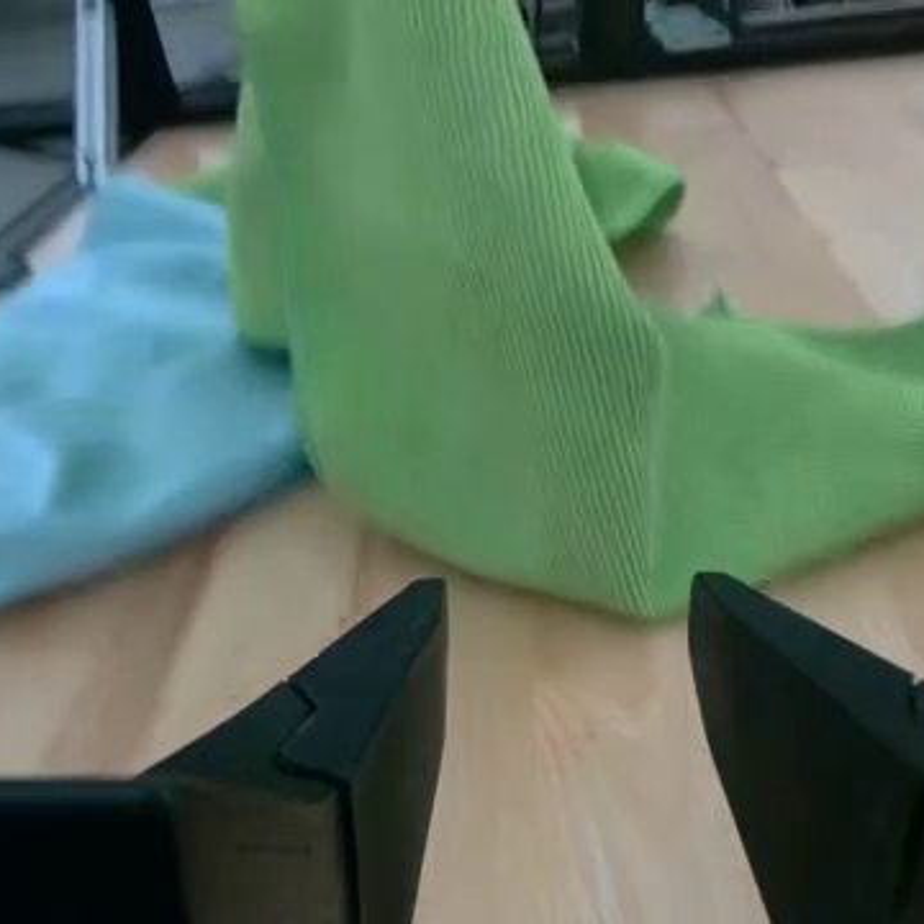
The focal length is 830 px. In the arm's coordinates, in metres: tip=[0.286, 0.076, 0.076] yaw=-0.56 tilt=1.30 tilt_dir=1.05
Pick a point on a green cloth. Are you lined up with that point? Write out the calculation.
Green cloth: pixel (604, 445)
Spot straight below the gripper: (601, 922)
Offset right in the image ≈ 0.012 m
Offset up in the image ≈ 0.087 m
Image right, in the arm's axes = (cos(yaw), sin(yaw)) = (cos(-0.56), sin(-0.56)) = (0.847, -0.531)
Image up, in the arm's axes = (-sin(yaw), cos(yaw)) = (0.531, 0.847)
Move = offset right × image right + offset up × image up = 0.012 × (0.847, -0.531) + 0.087 × (0.531, 0.847) = (0.056, 0.067) m
Goal = tip + move = (0.286, 0.076) + (0.056, 0.067) = (0.342, 0.143) m
Length of the move = √(0.056² + 0.067²) = 0.087 m
Lined up (within 0.02 m)? 0.087 ≥ 0.02, so no
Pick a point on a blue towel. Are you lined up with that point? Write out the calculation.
Blue towel: pixel (98, 427)
Spot straight below the gripper: (601, 922)
Offset right in the image ≈ -0.151 m
Offset up in the image ≈ 0.153 m
Image right, in the arm's axes = (cos(yaw), sin(yaw)) = (cos(-0.56), sin(-0.56)) = (0.847, -0.531)
Image up, in the arm's axes = (-sin(yaw), cos(yaw)) = (0.531, 0.847)
Move = offset right × image right + offset up × image up = -0.151 × (0.847, -0.531) + 0.153 × (0.531, 0.847) = (-0.047, 0.210) m
Goal = tip + move = (0.286, 0.076) + (-0.047, 0.210) = (0.239, 0.286) m
Length of the move = √((-0.047)² + 0.210²) = 0.215 m
Lined up (within 0.02 m)? 0.215 ≥ 0.02, so no
